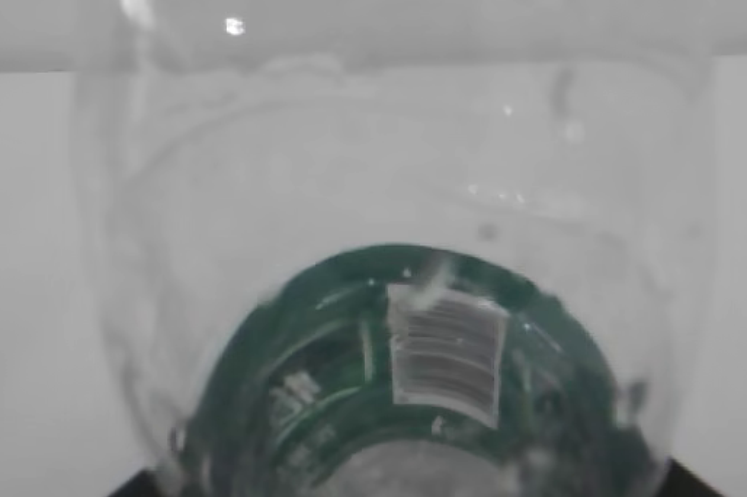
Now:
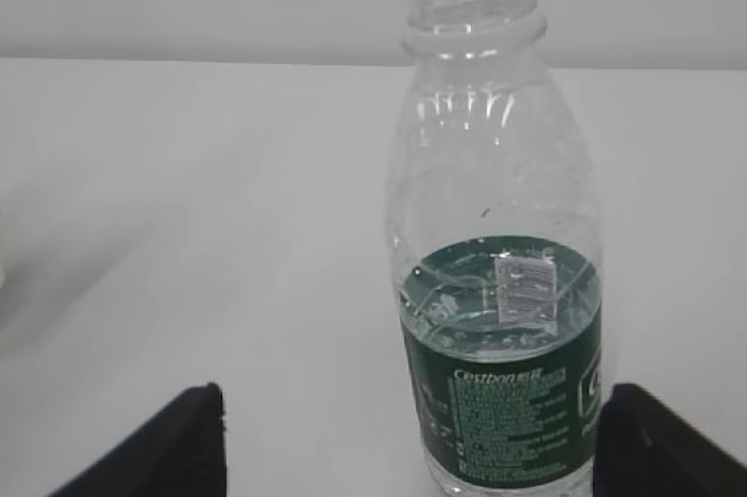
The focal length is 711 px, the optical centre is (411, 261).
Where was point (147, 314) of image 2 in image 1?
out of view
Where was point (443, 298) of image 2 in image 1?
moved
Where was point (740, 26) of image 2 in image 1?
out of view
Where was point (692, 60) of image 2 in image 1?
[601, 43]
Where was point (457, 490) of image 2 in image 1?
out of view
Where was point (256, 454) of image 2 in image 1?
out of view
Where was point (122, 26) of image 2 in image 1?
out of view
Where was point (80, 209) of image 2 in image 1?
out of view
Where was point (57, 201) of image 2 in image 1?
out of view
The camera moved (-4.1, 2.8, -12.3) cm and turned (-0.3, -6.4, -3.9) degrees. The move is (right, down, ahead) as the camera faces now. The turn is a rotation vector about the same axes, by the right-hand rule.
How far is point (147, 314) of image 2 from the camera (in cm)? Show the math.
Match in image 1: out of view, so can't triangulate
Estimated depth ≈ 35.0 cm
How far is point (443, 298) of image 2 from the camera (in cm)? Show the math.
Match in image 1: it moved, so can't triangulate
Estimated depth ≈ 18.7 cm
